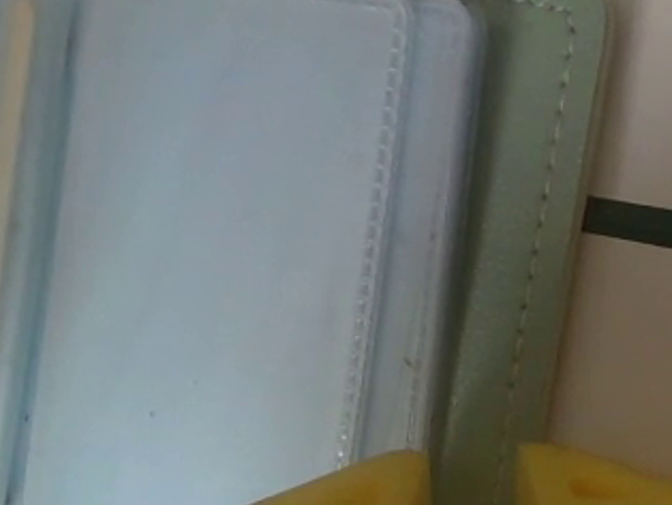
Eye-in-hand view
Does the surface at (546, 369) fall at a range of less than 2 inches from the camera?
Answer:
No
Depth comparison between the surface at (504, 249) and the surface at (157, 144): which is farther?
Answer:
The surface at (157, 144)
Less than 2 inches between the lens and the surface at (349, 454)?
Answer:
No
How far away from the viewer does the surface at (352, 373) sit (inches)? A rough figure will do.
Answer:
About 4 inches
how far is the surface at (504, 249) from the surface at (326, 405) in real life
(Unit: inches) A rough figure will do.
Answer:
About 1 inch
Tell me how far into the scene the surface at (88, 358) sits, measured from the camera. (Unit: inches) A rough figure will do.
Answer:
About 5 inches
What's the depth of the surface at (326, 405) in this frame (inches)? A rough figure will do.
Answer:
About 4 inches
